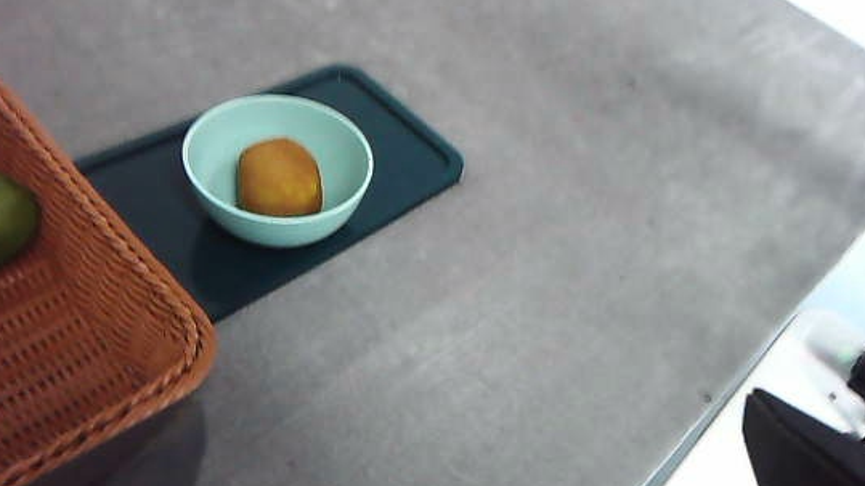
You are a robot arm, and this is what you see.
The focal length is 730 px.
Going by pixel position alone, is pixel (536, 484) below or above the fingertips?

below

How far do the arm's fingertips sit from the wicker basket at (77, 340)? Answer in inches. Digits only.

14.7

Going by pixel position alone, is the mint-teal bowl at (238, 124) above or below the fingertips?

above

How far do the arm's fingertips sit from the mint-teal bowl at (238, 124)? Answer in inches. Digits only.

17.4

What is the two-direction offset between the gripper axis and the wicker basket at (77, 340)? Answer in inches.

left by 9.0 / down by 5.1

